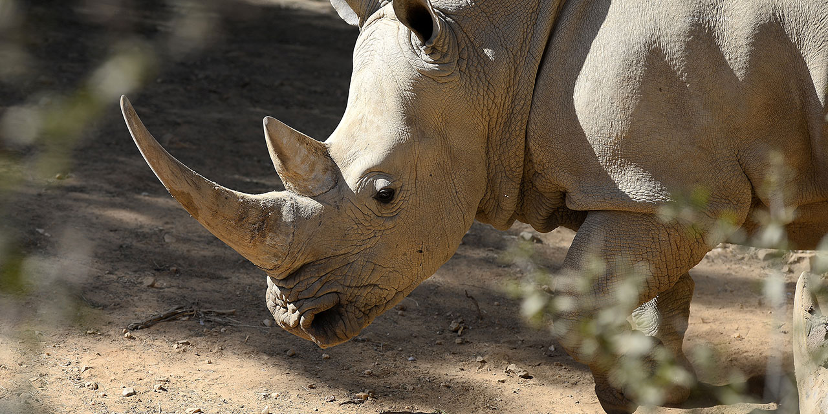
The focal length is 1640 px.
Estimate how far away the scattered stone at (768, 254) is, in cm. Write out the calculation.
Opposite edges: (756, 255), (783, 253)
Actual span ≈ 20.0 cm
Apparent span = √((783 - 756)² + (255 - 253)²) = 27 px
Distance = focal length × actual span / apparent span = 1640 × 20.0 / 27 = 1214.8 cm
